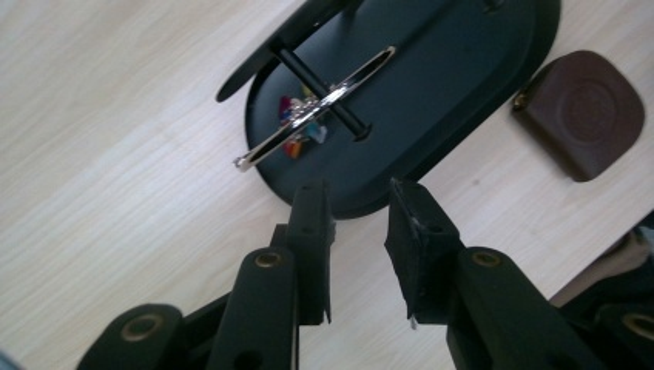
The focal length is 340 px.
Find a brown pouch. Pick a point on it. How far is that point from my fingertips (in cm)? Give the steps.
Where the fingertips would meet: at (355, 207), depth ~ 11.4 cm
Brown pouch: at (577, 107), depth ~ 29.3 cm
Ahead = object depth - fingertip depth = 29.3 - 11.4 = 17.9 cm
Right of the fingertips ~ 21.1 cm
Down from the fingertips ~ -7.7 cm
Straight-line distance = sqrt(ahead**2 + right**2 + down**2) = sqrt(17.9**2 + 21.1**2 + (-7.7)**2) = 28.7 cm
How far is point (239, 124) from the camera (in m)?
0.280
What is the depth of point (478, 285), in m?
0.063
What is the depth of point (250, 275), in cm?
6.6
